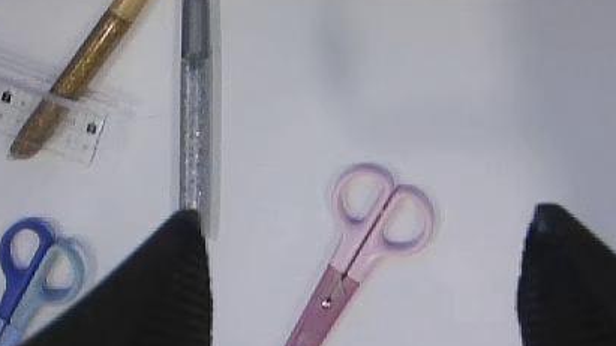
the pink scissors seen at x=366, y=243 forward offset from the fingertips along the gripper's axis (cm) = 19.9
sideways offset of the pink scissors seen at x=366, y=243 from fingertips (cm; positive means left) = -0.6
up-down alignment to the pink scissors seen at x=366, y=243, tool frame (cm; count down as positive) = 15.5
